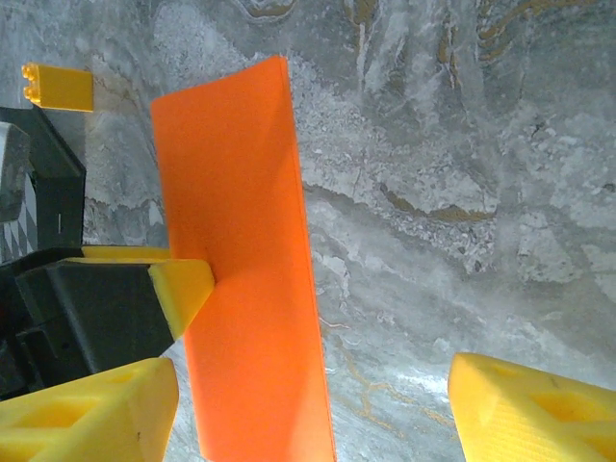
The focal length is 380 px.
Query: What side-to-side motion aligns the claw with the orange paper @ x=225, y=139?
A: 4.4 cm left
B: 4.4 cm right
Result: A: 4.4 cm left
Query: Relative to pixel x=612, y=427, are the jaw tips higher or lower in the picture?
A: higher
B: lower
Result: A: higher
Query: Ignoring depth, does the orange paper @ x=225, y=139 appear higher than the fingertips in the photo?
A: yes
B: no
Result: A: yes
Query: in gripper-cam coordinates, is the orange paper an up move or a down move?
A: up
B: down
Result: A: up
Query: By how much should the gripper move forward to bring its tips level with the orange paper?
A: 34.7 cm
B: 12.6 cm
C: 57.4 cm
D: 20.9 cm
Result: B: 12.6 cm
